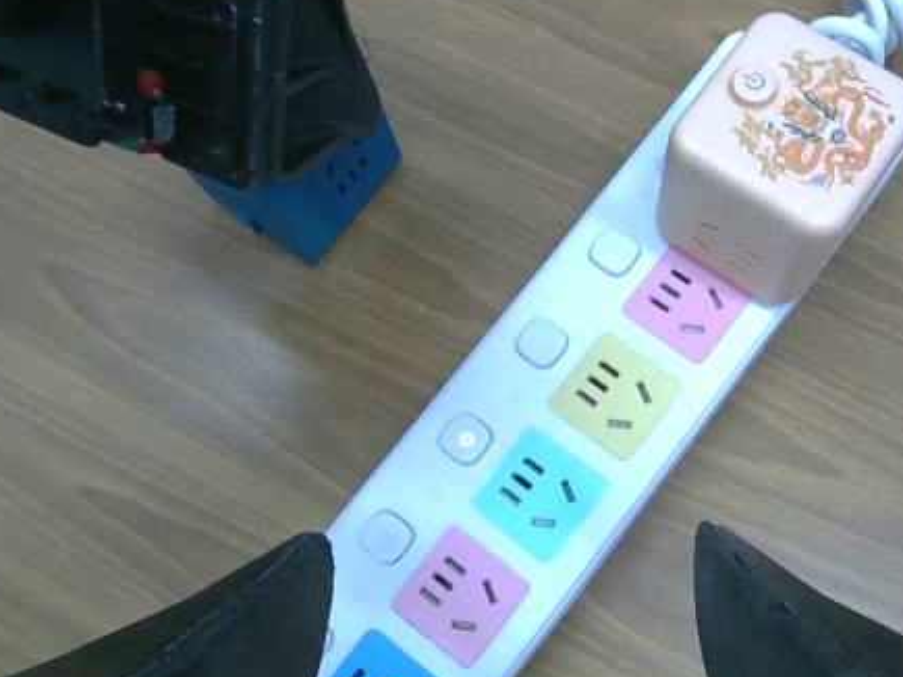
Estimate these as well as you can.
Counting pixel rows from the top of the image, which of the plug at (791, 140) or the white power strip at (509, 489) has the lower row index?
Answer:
the plug
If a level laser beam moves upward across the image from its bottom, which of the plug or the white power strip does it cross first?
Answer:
the white power strip
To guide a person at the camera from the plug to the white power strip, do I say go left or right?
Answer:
left
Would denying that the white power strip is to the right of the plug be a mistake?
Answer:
no
